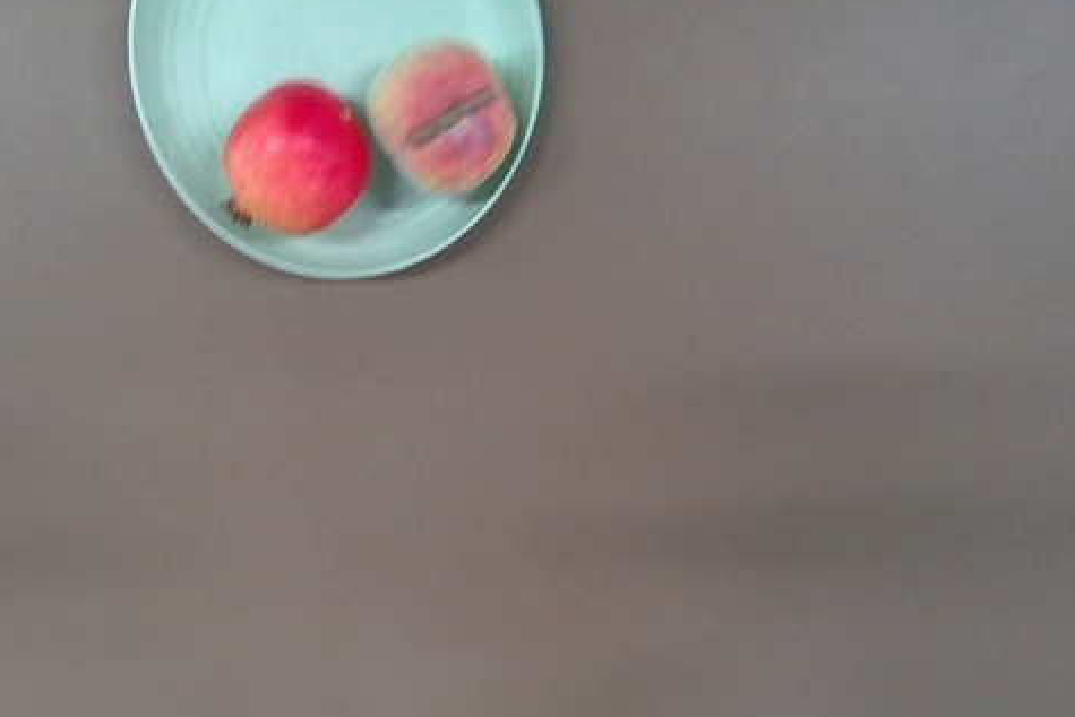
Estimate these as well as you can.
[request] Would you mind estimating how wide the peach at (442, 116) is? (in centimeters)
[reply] Around 6.9 centimeters
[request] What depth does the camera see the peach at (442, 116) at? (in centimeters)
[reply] Around 44.7 centimeters
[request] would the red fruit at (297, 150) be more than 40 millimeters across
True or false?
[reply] True
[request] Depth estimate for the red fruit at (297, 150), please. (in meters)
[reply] Around 0.450 meters
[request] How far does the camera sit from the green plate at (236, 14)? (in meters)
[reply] Around 0.487 meters
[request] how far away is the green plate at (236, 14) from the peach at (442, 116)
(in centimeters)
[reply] Around 14.3 centimeters
